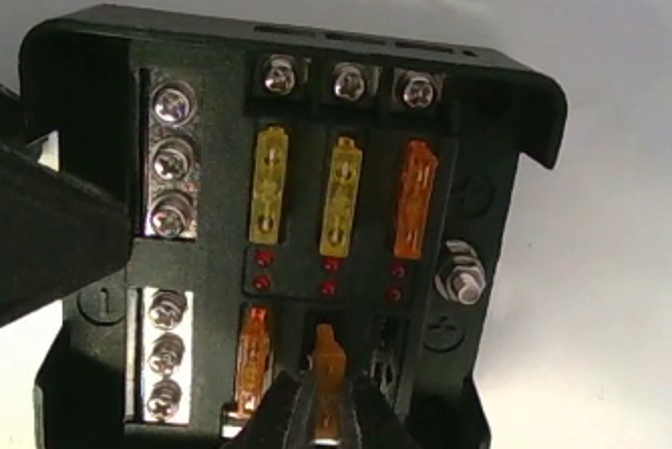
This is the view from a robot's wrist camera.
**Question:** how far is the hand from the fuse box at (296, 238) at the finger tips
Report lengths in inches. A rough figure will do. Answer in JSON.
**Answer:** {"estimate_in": 1}

